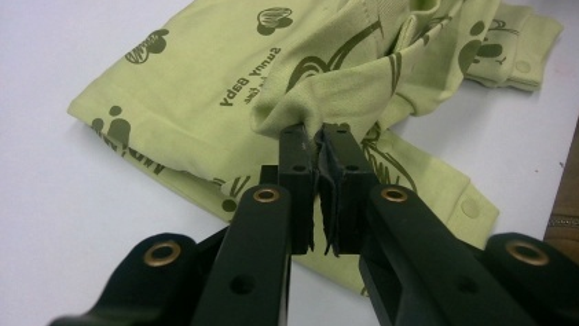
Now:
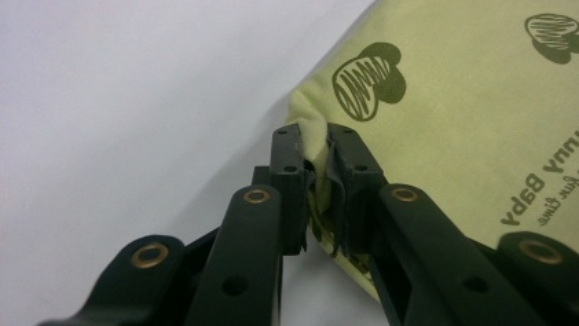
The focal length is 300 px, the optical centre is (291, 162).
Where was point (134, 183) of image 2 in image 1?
[13, 144]
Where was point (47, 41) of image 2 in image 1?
out of view
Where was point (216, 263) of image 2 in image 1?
on the gripper
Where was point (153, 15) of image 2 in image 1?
[38, 52]
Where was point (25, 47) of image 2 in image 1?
out of view
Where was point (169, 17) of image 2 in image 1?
[49, 51]
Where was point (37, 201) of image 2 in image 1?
out of view
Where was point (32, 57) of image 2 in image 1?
out of view
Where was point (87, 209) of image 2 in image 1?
out of view
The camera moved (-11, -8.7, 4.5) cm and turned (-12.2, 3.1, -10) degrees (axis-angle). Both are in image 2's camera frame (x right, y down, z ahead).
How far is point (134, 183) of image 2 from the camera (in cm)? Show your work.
In image 1: (13, 144)
Lens distortion: small
With the camera's turn undone = (13, 144) rotated by (12.2, -3.1, 10) degrees = (-22, 19)
Parallax in y = 19 − 183 = -164 px
Pixels from centre = 19 − 162 = -143 px
Depth = (focal length × move down − pixels from centre × move ahead) / parallax = (300 × (-8.7) − (-143) × 4.5) / (-164) = (-2610 − (-643.5)) / (-164) = -1966.5 / (-164) = 12.0 cm
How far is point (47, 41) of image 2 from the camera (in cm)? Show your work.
In image 1: out of view, so can't triangulate
Estimated depth ≈ 12.9 cm
